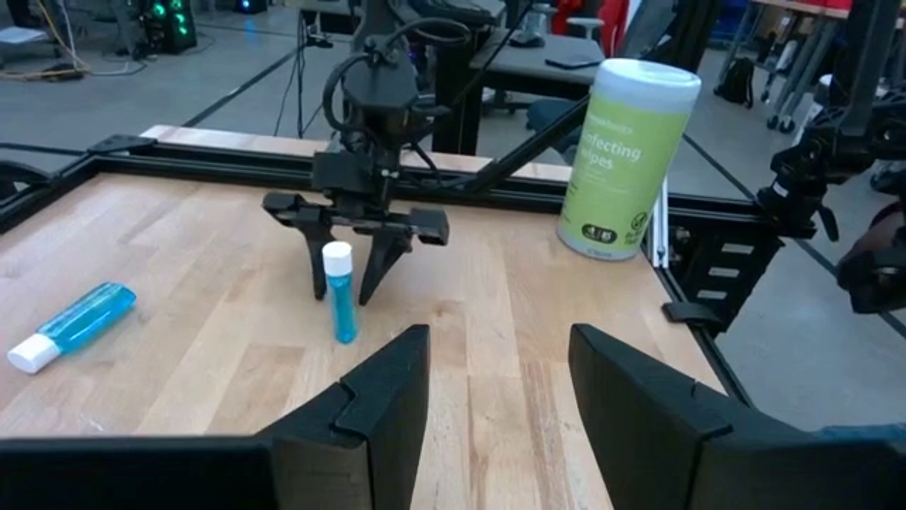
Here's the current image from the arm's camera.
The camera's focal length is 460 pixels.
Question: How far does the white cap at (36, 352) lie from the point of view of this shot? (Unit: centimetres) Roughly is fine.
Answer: 34 cm.

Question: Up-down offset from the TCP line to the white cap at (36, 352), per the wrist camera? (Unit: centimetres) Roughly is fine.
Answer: Down: 13 cm.

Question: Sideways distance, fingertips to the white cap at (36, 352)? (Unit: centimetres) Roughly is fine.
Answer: Left: 33 cm.

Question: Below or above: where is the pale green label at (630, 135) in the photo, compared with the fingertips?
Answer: Above.

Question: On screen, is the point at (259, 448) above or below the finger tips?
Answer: Below.

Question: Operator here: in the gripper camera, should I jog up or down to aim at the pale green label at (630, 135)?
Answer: Up.

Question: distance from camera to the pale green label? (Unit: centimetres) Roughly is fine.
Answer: 48 cm.

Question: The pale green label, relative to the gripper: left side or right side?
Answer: Right.

